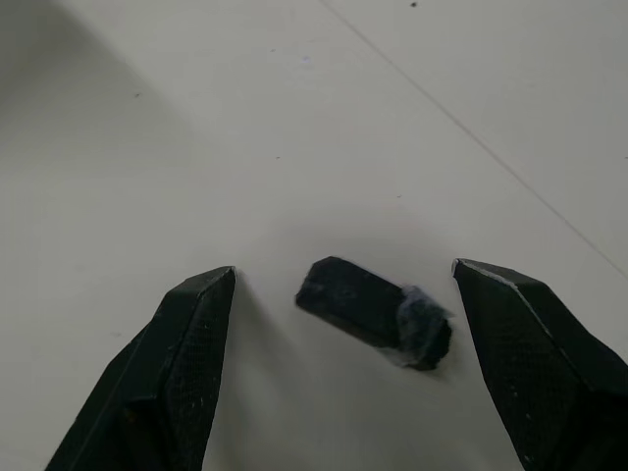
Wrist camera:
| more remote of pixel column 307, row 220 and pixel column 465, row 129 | Pixel column 465, row 129. |
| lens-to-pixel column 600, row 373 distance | 2 inches. |
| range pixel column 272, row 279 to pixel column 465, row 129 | 4 inches. |
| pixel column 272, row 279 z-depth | 4 inches. |
